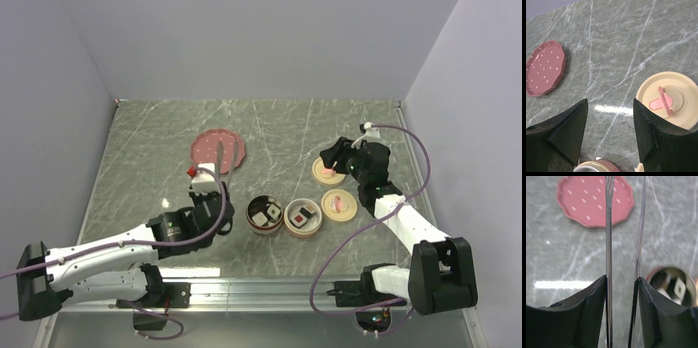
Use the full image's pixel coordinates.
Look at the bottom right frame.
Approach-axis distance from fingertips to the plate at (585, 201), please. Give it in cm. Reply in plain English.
To be level with the plate at (585, 201), the gripper must still advance 27.2cm.

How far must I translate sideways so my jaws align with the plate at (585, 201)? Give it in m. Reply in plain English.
The side-to-side move that centers the gripper on the plate at (585, 201) is 0.108m to the left.

